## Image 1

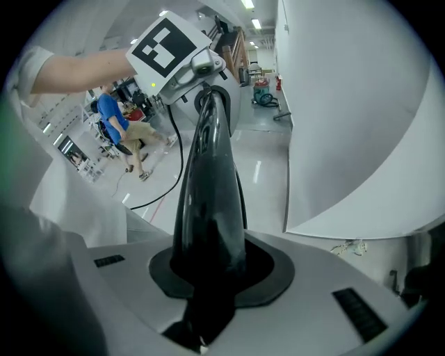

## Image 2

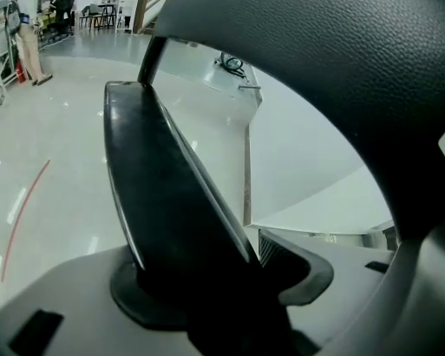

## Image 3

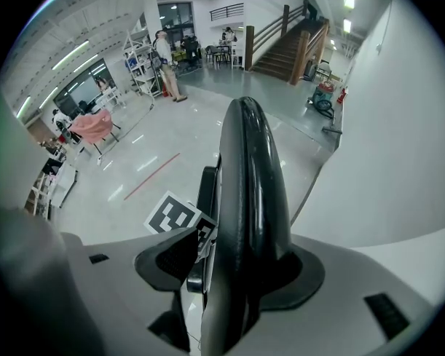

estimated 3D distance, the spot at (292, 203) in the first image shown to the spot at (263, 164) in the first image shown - 0.6 m
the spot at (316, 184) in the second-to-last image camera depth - 0.4 m
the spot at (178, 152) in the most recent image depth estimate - 1.3 m
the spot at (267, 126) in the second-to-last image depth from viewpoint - 0.9 m
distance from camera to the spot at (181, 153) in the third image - 1.3 m
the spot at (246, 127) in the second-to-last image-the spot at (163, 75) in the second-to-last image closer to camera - The spot at (163, 75) in the second-to-last image
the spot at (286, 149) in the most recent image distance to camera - 1.2 m
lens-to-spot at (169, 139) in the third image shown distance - 1.5 m
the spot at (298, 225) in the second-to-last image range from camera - 0.8 m
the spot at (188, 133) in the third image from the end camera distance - 1.7 m
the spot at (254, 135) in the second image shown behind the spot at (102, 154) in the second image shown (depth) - 0.4 m
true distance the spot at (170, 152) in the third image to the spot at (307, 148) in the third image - 1.7 m
